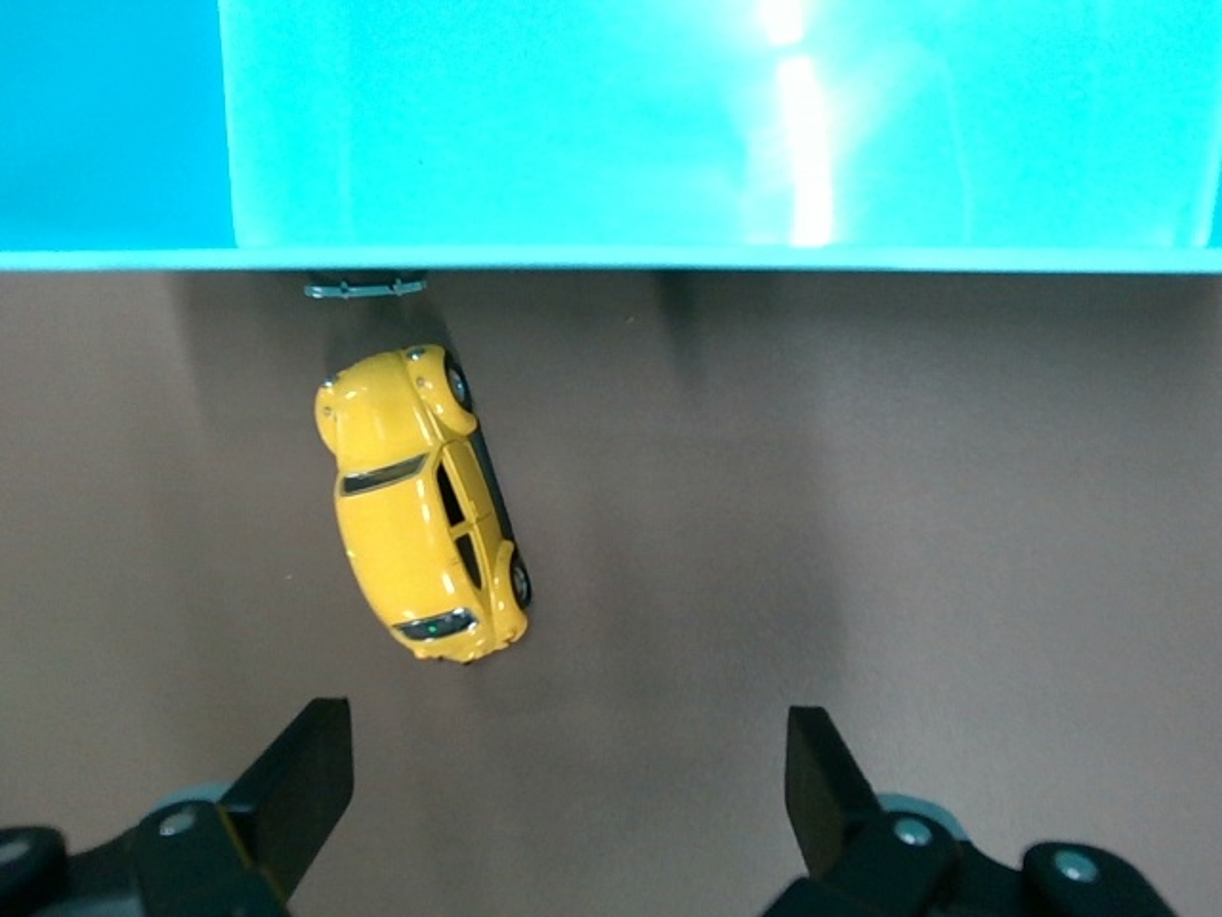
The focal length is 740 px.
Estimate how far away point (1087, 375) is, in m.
0.220
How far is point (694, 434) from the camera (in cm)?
24.0
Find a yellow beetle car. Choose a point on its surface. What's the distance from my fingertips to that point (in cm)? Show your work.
Where the fingertips would meet: pixel (570, 746), depth ≈ 16.4 cm
Yellow beetle car: pixel (440, 568), depth ≈ 22.6 cm
Forward = object depth − fingertip depth = 22.6 − 16.4 = 6.2 cm
Right of the fingertips ≈ -4.4 cm
Down from the fingertips ≈ -3.1 cm
Straight-line distance = √(forward² + right² + down²) = √(6.2² + (-4.4)² + (-3.1)²) = 8.2 cm
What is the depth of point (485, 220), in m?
0.237
